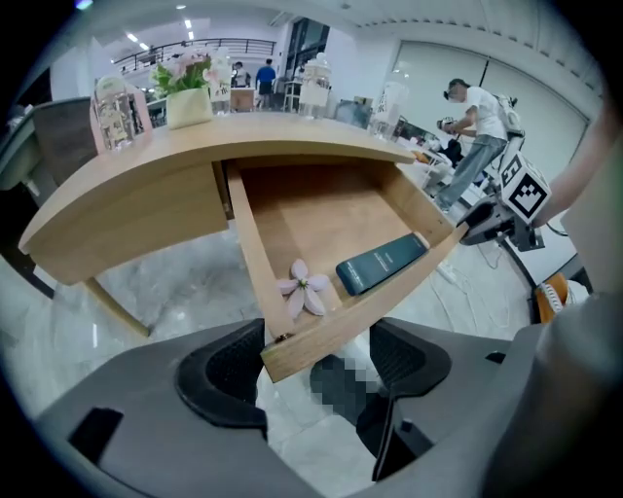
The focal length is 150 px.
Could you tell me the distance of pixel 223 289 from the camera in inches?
17.50

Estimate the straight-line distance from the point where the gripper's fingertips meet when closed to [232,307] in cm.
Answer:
43.4

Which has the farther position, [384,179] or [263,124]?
[384,179]

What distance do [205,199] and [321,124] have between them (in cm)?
28.7

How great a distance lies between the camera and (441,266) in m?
0.66

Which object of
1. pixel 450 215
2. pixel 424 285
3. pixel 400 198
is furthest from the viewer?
pixel 450 215

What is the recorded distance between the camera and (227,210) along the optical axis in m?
0.18

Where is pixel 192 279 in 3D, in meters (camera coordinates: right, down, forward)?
(-0.442, 0.111, 0.435)

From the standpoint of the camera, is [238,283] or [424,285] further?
[424,285]

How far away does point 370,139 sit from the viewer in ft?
0.86

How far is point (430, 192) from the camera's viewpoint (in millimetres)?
1524

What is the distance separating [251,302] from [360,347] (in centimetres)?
37.8

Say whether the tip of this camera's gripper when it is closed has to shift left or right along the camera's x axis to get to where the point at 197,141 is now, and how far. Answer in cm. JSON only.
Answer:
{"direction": "left", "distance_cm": 12.7}

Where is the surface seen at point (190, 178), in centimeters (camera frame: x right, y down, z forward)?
(-12.2, -6.9, 11.1)

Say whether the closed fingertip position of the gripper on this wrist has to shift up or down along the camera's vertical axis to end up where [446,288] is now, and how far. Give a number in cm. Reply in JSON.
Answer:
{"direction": "down", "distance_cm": 15.5}

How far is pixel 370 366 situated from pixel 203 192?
1.891 ft

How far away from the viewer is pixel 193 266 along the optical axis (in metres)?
0.46

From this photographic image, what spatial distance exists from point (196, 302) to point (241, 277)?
0.18m

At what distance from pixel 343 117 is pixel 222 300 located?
11.728ft

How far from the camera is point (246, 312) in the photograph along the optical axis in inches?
16.63

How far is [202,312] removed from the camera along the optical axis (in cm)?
38.5

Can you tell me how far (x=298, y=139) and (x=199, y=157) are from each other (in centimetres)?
9.8

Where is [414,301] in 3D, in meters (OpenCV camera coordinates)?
(0.424, 0.225, 0.547)

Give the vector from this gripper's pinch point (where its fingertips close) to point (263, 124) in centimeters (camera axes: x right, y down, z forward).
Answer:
(-8.7, -24.1, 6.8)

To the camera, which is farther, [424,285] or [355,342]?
[424,285]

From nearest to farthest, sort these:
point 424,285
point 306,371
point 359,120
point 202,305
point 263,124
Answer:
point 263,124 < point 306,371 < point 202,305 < point 424,285 < point 359,120

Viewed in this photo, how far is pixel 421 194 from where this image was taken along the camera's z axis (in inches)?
10.18
